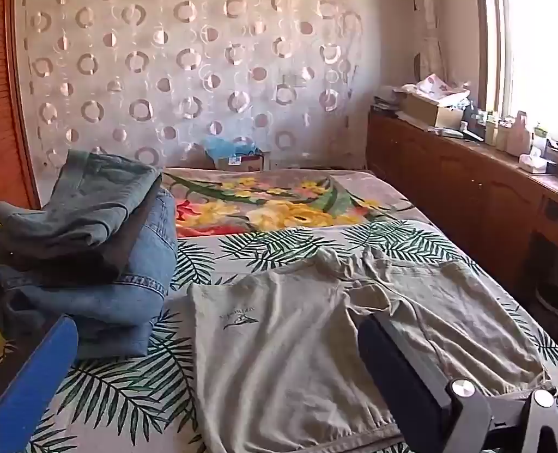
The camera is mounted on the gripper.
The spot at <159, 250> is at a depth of thirty-five centimetres.
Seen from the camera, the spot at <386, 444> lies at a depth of twenty-four centimetres.
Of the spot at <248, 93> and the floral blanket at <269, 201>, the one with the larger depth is the spot at <248, 93>.
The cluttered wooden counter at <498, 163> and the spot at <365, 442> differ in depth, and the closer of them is the spot at <365, 442>.
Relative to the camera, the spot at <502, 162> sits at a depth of one hundred thirty-one centimetres.
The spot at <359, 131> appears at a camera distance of two hundred thirty-four centimetres.
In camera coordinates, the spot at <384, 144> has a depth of two hundred eighteen centimetres.
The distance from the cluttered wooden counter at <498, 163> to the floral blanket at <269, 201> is one hundred nine centimetres.
